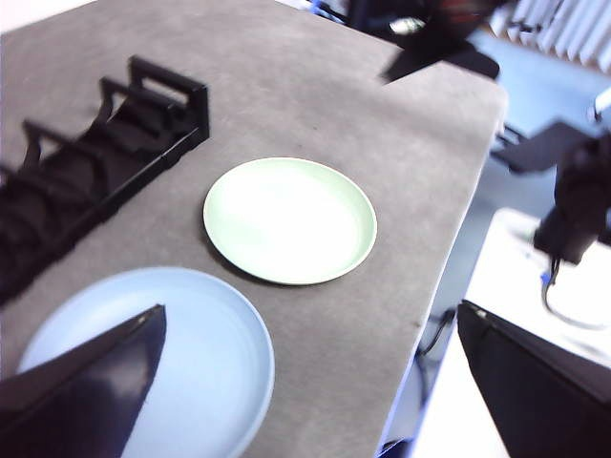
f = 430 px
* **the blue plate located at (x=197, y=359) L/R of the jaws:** left
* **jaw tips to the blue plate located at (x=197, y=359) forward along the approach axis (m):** 0.209
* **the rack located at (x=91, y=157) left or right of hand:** left
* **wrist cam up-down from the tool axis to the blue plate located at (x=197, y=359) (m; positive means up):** -0.174
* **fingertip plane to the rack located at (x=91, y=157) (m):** 0.332
